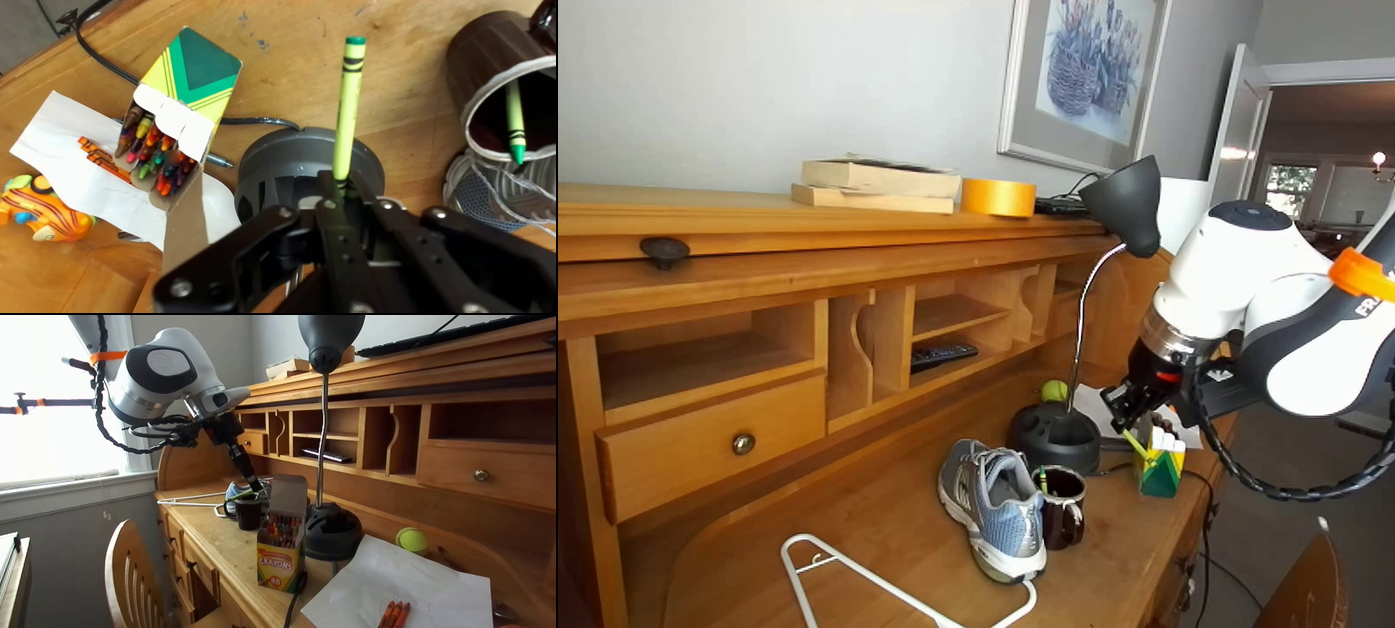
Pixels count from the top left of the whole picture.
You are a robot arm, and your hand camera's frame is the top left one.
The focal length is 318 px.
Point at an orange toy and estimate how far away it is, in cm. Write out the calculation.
Position in the image: (48, 213)
Endpoints: (34, 240), (55, 193)
Size in pixels = sqrt((55 - 34)**2 + (240 - 193)**2) = 51 px
Physical size ~ 6.8 cm
Depth = focal length * physical size / size in pixels = 318 * 6.8 / 51 = 42.4 cm
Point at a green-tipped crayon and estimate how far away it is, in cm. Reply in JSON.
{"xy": [515, 113], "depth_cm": 19.7}
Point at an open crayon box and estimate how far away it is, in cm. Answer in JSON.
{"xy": [208, 74], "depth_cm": 24.3}
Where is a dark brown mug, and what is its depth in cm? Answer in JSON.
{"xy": [491, 56], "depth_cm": 19.0}
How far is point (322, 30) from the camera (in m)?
0.25
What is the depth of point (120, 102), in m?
0.34
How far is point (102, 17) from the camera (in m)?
0.30
